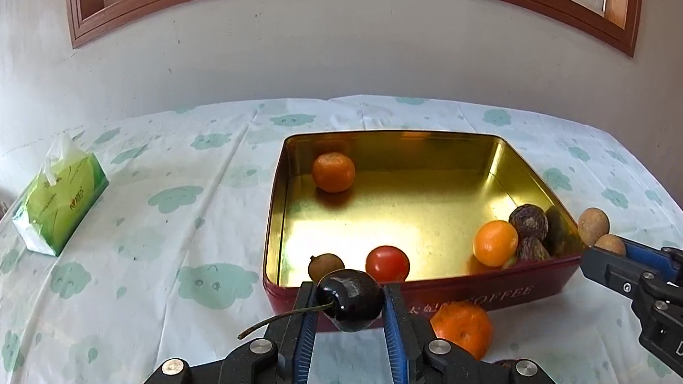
From the image, the width of the tangerine seen at (332, 170) is estimated at 41 millimeters.
From the image, the width of the dark cherry seen at (356, 296) is estimated at 26 millimeters.
From the camera's viewpoint, the farther of the dark cherry seen at (356, 296) and the orange fruit seen at (465, 325) is the orange fruit.
Along the camera's viewing axis, the dark wrinkled fruit seen at (528, 219) is 224 millimeters out.
